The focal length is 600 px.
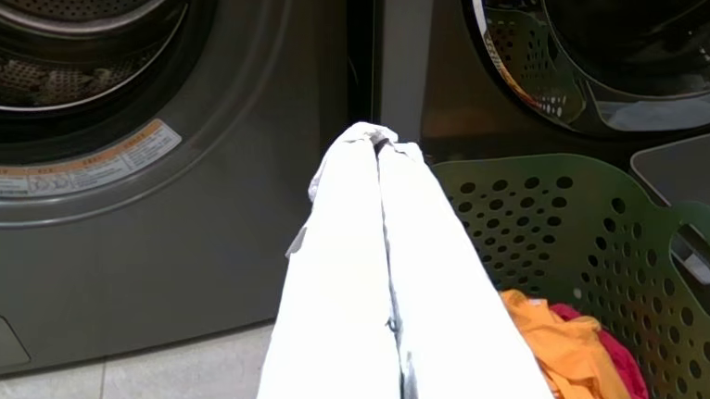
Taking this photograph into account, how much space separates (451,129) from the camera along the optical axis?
0.722 m

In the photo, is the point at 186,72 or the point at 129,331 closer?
the point at 186,72

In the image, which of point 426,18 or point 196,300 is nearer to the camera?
point 426,18

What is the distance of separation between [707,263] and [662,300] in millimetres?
68

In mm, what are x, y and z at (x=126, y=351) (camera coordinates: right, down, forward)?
(-329, 218, 848)

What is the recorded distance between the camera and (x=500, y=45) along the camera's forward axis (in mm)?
637

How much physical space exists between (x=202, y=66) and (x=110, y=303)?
0.350 metres

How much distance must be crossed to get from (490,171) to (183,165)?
361mm

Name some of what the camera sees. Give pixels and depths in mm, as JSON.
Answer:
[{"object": "dark green laundry basket", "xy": [560, 220], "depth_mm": 779}, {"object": "clothes", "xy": [578, 376], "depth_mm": 644}]

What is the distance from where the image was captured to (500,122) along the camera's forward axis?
721 millimetres

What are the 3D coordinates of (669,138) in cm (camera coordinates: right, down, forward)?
(39.4, -7.7, 77.6)

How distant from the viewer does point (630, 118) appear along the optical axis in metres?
0.739

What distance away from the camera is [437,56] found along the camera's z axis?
649mm

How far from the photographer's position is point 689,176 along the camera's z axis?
805 mm

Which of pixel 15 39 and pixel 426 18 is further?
pixel 15 39

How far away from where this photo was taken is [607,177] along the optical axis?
28.25 inches

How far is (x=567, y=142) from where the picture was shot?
75.5 cm

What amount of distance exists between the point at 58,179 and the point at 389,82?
391 millimetres
